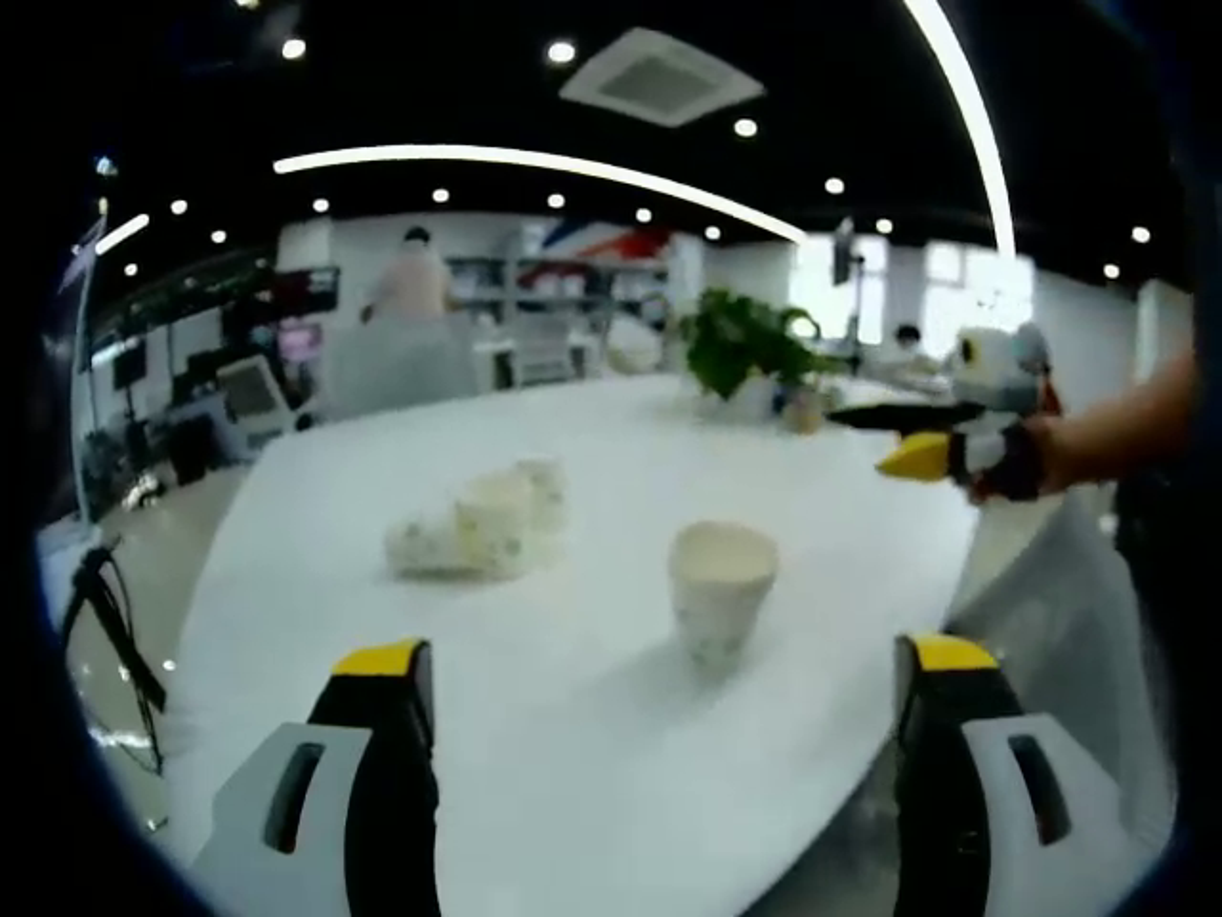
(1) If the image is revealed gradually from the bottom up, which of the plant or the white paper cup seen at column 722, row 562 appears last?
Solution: the plant
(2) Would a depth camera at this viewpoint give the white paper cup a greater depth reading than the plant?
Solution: no
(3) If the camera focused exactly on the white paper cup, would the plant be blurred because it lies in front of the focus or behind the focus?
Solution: behind the focus
